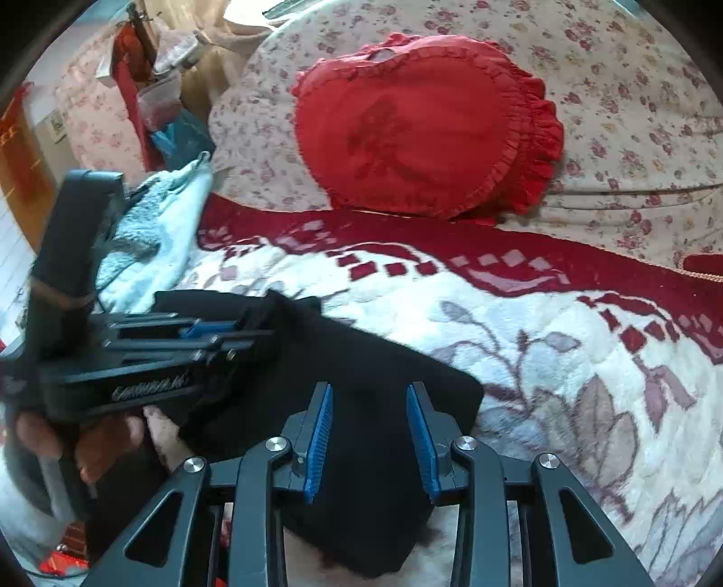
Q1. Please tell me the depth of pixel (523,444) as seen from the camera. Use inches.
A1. About 5.3 inches.

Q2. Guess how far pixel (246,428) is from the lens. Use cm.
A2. I'd estimate 17.4 centimetres.

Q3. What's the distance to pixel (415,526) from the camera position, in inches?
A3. 4.5 inches, roughly.

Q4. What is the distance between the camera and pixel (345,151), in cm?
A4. 35.9 centimetres from the camera.

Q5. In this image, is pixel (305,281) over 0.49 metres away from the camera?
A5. No.

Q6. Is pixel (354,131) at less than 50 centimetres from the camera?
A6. Yes.

